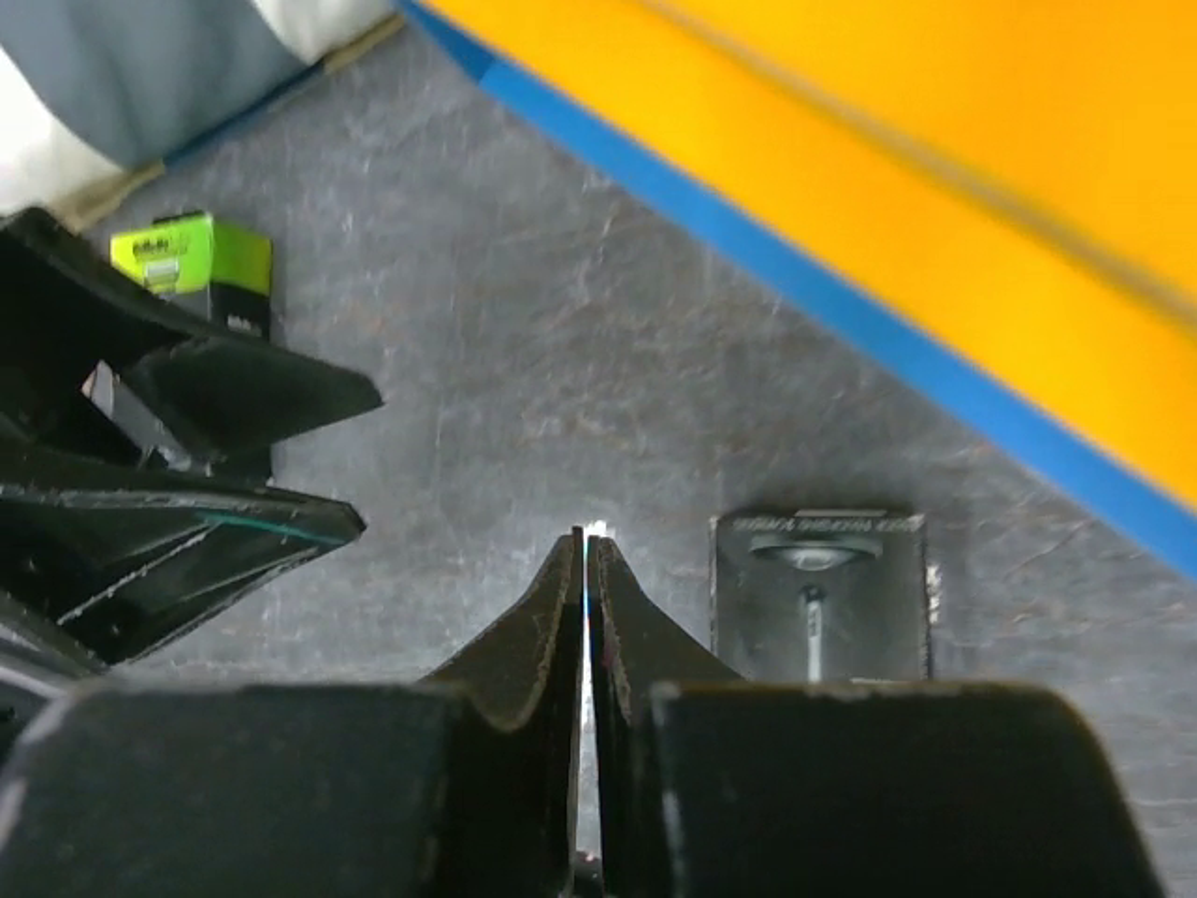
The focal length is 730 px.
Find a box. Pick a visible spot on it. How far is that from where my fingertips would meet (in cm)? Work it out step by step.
Where the fingertips would meet: pixel (586, 553), depth ~ 14.9 cm
Box: pixel (816, 590), depth ~ 34.5 cm
Ahead = object depth - fingertip depth = 34.5 - 14.9 = 19.6 cm
Right of the fingertips ~ 10.6 cm
Down from the fingertips ~ 4.5 cm
Straight-line distance = sqrt(ahead**2 + right**2 + down**2) = sqrt(19.6**2 + 10.6**2 + 4.5**2) = 22.7 cm
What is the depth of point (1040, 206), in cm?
23.9
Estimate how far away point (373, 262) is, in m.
0.51
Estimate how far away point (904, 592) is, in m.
0.33
